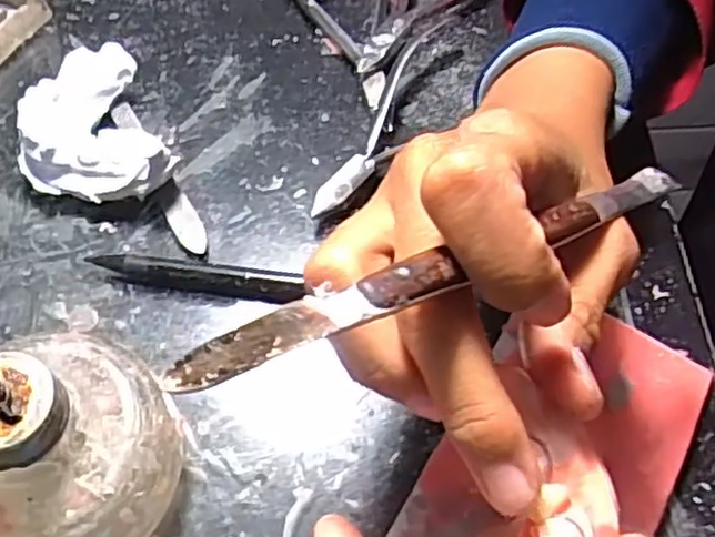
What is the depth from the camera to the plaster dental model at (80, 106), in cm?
32.2
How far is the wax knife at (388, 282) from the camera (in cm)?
16.9
